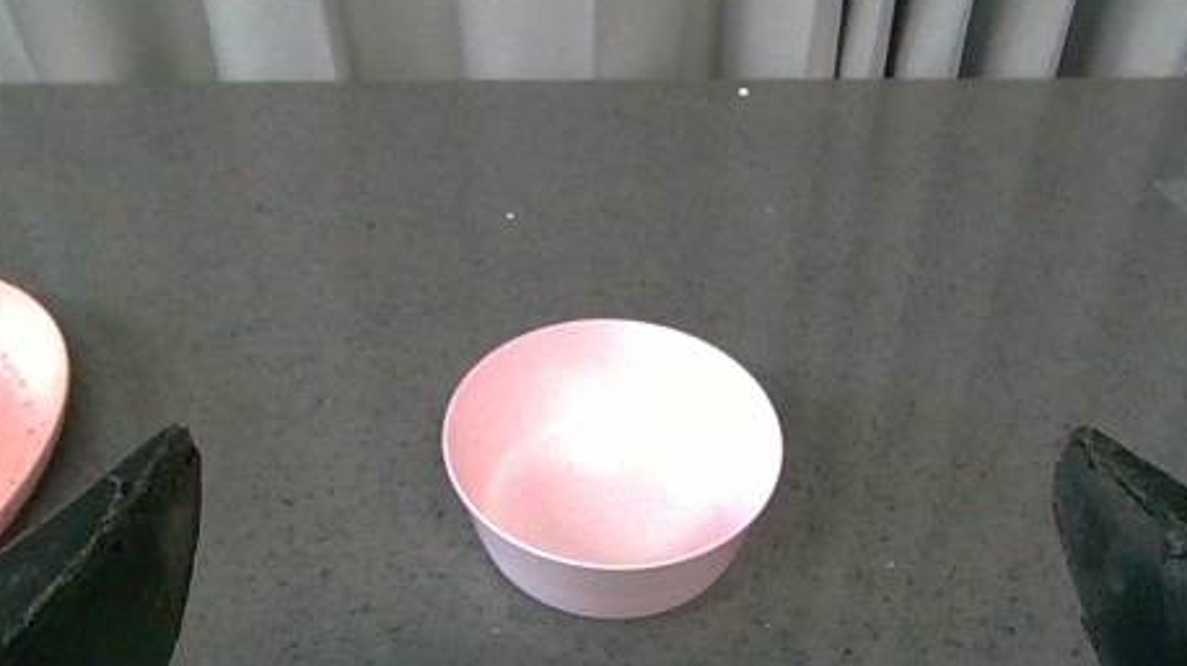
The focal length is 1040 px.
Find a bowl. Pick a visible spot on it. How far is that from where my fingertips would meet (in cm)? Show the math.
Where the fingertips would meet: pixel (623, 457), depth ≈ 10.0 cm
Bowl: pixel (612, 447), depth ≈ 42.1 cm
Forward = object depth - fingertip depth = 42.1 - 10.0 = 32.1 cm
Right of the fingertips ≈ 2.1 cm
Down from the fingertips ≈ 6.8 cm
Straight-line distance = √(forward² + right² + down²) = √(32.1² + 2.1² + 6.8²) = 32.9 cm
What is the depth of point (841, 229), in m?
0.560
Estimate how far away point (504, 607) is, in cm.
36.1
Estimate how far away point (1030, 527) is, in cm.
38.8
